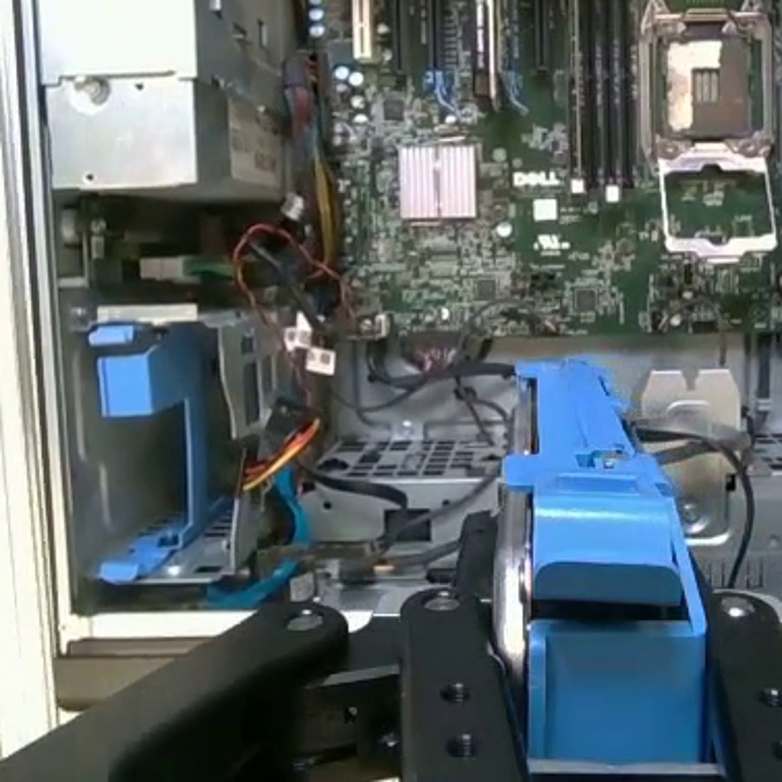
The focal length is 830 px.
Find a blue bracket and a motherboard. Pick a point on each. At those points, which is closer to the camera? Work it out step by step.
Blue bracket: at (619, 687), depth ≈ 10.0 cm
Motherboard: at (585, 38), depth ≈ 48.5 cm
Compare the depths: 10.0 < 48.5
Answer: blue bracket
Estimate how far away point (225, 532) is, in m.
0.408
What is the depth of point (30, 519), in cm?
53.8
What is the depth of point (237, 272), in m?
0.398
